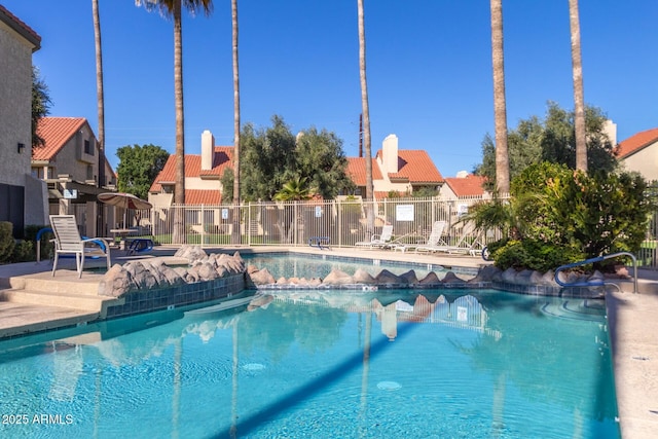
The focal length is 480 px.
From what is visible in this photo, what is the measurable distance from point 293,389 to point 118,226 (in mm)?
27170

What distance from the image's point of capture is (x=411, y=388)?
3969 mm

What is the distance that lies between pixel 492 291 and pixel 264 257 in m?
10.0

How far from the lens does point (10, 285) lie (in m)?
6.66

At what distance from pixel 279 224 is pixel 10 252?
12273 mm

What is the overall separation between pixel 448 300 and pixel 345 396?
16.2 feet

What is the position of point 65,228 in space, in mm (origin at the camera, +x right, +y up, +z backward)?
(-3807, -134, -6957)

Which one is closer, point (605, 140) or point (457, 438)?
point (457, 438)

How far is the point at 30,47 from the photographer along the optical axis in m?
12.2

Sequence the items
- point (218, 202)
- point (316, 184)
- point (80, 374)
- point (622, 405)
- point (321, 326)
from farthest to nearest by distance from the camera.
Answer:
point (218, 202)
point (316, 184)
point (321, 326)
point (80, 374)
point (622, 405)

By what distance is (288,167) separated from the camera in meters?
23.4

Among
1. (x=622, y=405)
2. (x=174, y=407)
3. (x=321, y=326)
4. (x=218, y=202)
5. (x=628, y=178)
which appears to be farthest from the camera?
(x=218, y=202)

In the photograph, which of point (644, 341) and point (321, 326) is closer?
point (644, 341)

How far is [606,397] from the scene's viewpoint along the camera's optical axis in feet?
12.2

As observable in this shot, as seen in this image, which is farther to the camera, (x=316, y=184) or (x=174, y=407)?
(x=316, y=184)

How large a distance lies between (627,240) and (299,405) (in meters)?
7.77

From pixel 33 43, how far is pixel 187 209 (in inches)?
380

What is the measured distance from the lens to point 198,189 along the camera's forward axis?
116 feet

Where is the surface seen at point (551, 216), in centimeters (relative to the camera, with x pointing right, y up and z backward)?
(434, 6, -940)

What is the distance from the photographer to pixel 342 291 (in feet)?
29.7

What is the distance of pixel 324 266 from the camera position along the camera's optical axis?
14203mm

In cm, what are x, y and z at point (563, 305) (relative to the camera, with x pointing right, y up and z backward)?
(373, -137, -764)

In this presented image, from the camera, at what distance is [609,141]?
2372cm
